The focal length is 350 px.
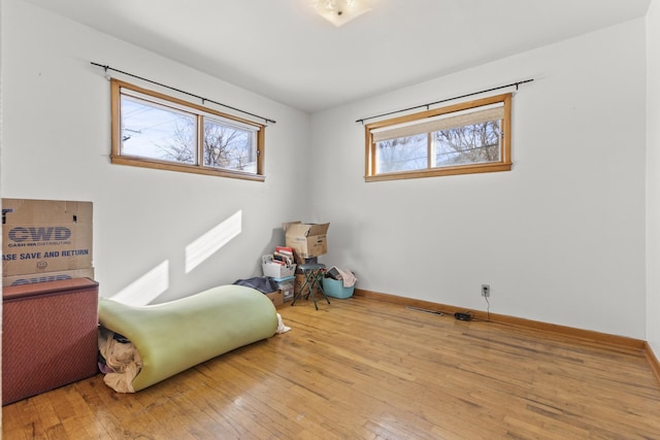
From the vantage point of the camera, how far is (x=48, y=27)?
2596 millimetres

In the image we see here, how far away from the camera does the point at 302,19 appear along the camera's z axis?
8.86 feet

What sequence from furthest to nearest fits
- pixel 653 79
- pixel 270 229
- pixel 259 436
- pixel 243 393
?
pixel 270 229 > pixel 653 79 > pixel 243 393 > pixel 259 436

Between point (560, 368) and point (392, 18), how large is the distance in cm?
286

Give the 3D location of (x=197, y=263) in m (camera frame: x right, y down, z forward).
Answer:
(-1.35, 0.44, 3.53)

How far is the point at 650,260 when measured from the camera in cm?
262

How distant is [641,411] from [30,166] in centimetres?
426

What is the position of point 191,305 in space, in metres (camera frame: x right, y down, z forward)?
(-1.04, 0.64, 2.61)

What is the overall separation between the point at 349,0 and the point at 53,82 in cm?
229

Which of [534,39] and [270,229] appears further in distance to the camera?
[270,229]

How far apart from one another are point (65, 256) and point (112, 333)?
2.06 ft

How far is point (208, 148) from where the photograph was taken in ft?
12.3

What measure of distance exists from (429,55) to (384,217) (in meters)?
1.78

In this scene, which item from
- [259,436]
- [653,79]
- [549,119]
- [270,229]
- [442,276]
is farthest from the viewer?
[270,229]

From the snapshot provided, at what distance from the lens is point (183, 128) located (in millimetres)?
3521

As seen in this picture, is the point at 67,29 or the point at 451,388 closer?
the point at 451,388

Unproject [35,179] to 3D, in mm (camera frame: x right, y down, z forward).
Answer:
(-2157, -295, 2541)

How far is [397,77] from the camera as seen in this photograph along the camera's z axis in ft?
12.2

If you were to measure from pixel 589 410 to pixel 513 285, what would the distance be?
1.38 metres

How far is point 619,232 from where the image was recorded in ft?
9.20

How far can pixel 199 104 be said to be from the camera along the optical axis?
3.57m

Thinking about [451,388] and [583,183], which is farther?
[583,183]

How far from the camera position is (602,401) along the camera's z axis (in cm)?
207
